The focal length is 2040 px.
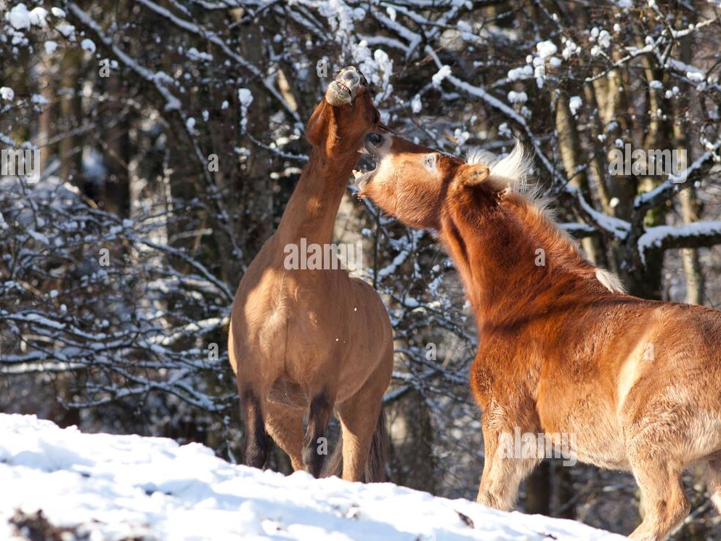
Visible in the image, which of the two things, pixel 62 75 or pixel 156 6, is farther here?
pixel 62 75

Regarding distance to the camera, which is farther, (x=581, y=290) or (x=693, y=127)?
(x=693, y=127)

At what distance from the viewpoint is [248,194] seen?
25396mm

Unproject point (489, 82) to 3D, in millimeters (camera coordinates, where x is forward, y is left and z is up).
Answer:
(26296, -1660, 2416)

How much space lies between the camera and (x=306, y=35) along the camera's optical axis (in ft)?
81.9

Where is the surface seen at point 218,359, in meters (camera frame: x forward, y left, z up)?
(22.40, 1.56, -0.98)

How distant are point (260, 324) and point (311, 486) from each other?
3.60m

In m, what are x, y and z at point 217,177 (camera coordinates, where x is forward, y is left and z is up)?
(26.30, 1.84, 1.20)

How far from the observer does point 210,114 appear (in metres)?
25.9

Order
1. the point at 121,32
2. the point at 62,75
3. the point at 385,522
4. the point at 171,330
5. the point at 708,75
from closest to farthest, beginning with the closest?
1. the point at 385,522
2. the point at 708,75
3. the point at 171,330
4. the point at 121,32
5. the point at 62,75

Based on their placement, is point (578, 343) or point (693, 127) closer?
point (578, 343)

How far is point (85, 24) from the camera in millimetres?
25303

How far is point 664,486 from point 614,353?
0.94 metres

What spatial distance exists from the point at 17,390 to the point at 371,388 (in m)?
25.6

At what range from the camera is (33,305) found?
77.1ft

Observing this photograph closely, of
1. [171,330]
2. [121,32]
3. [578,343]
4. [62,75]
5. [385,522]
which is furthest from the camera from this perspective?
[62,75]

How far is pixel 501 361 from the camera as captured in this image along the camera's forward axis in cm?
1274

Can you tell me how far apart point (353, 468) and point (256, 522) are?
687 centimetres

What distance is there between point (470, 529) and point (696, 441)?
6.49 ft

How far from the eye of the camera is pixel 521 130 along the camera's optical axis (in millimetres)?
23619

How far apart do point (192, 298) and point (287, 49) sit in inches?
137

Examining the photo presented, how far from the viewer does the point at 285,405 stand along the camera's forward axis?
14.1 m

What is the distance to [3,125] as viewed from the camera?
23214 millimetres
